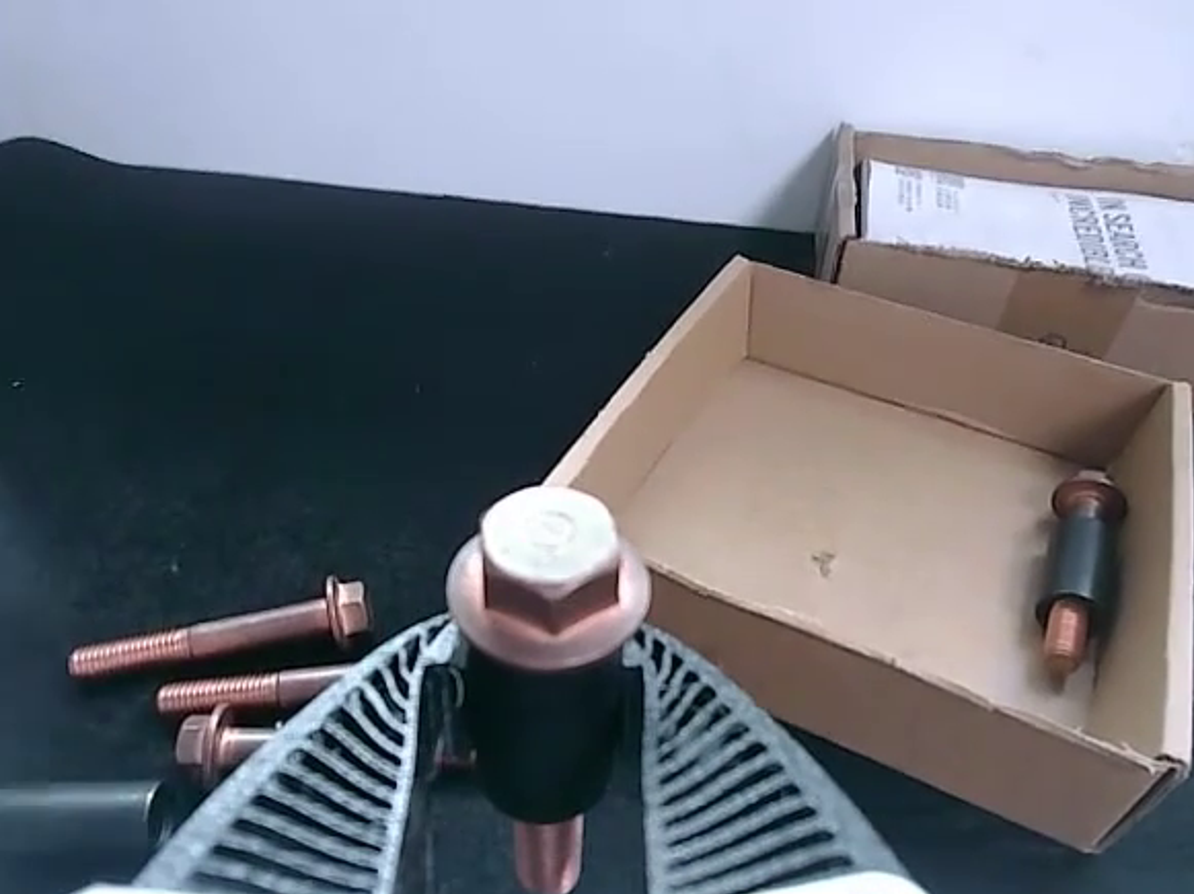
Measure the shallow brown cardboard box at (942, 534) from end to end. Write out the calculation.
Physical span ~ 15.6 cm
Opposite edges: (618, 393), (1190, 642)
Apparent span = sqrt((1190 - 618)**2 + (642 - 393)**2) = 624 px
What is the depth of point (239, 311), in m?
0.380
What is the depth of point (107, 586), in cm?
27.3
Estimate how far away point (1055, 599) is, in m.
0.260
